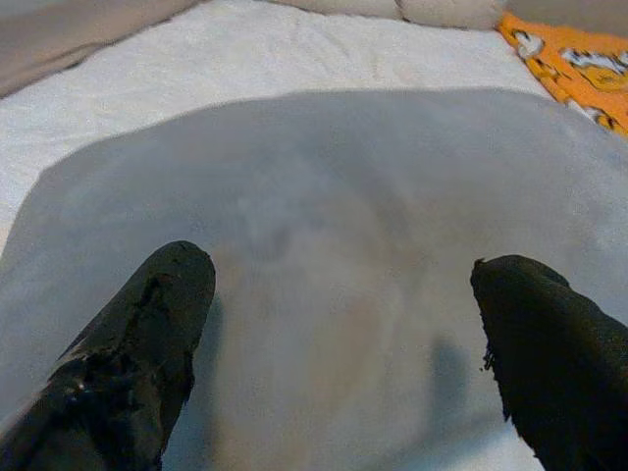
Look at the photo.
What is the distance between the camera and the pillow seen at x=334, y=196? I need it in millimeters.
around 174 millimeters
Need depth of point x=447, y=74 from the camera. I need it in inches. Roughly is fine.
around 27 inches
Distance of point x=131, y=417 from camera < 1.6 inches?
no
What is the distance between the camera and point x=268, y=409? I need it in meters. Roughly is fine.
around 0.11 meters
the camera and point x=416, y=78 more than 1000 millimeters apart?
no
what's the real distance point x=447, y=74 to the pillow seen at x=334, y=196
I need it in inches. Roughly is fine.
around 24 inches
